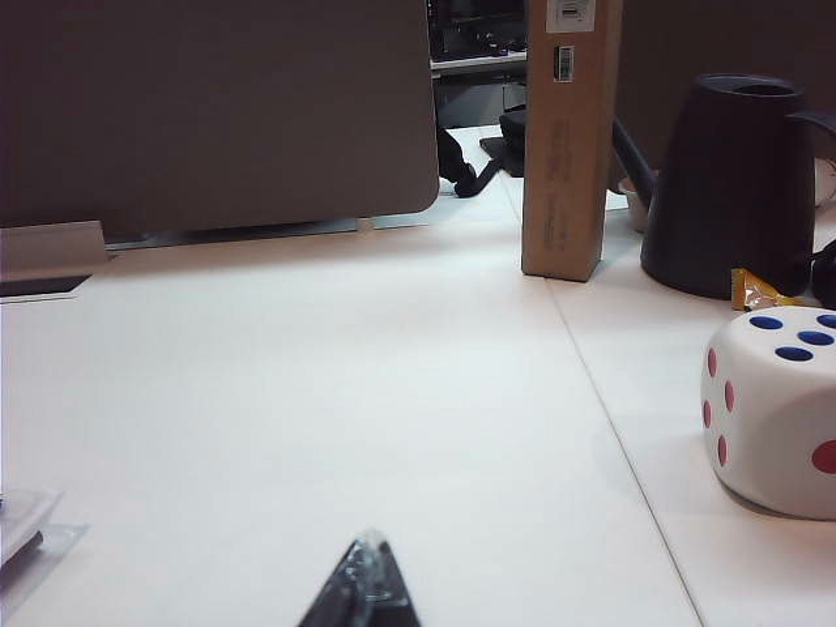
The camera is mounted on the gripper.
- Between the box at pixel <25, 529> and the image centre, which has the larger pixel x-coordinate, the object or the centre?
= the centre
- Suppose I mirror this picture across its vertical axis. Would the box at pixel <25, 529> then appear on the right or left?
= right
